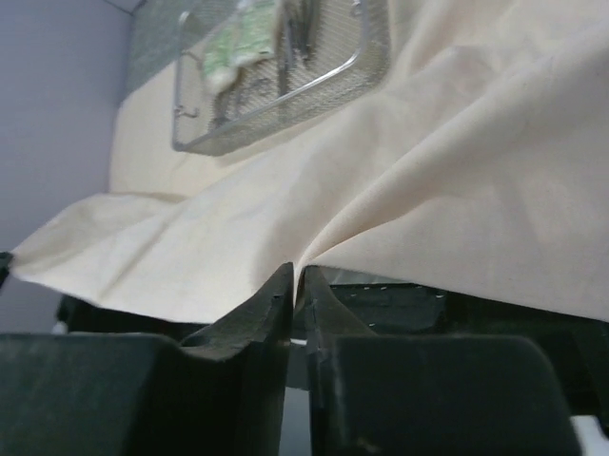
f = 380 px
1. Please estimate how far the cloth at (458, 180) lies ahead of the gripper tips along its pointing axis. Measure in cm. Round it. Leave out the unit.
12
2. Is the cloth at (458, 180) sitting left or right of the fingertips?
right
